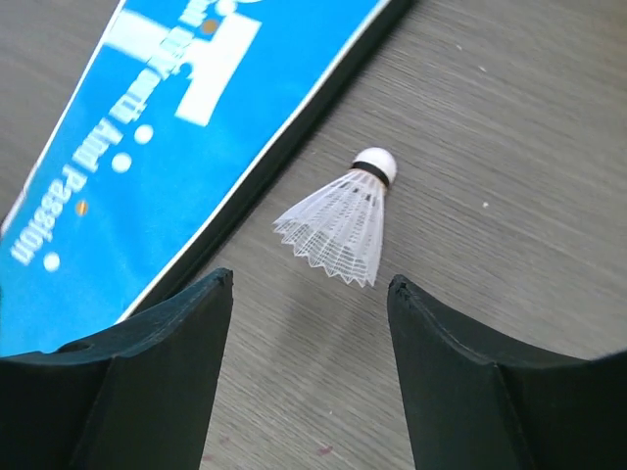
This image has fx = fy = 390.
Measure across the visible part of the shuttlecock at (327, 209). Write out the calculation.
True size ≈ 4.9 cm
Endpoints: (296, 203), (383, 220)
Size in the image = √((383 - 296)² + (220 - 203)²) = 89 px
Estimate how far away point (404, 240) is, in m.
0.24
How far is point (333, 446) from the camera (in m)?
0.23
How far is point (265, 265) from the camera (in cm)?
24.6
